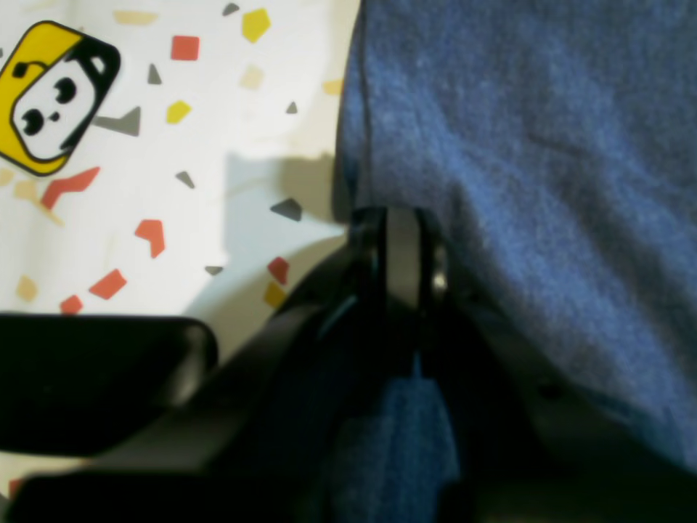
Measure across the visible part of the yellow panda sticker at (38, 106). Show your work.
Real size: about 4.8 cm
Opposite edges: (9, 159), (80, 34)
Apparent size = sqrt((80 - 9)^2 + (159 - 34)^2) = 144 px
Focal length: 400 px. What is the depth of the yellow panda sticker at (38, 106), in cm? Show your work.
Depth = focal length * real size / apparent size = 400 * 4.8 / 144 = 13.3 cm
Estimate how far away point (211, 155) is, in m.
0.125
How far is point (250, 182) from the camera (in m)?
0.123
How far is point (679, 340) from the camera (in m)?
0.118
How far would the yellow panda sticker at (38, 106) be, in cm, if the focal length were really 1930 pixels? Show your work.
Depth = focal length * real size / apparent size = 1930 * 4.8 / 144 = 64.3 cm
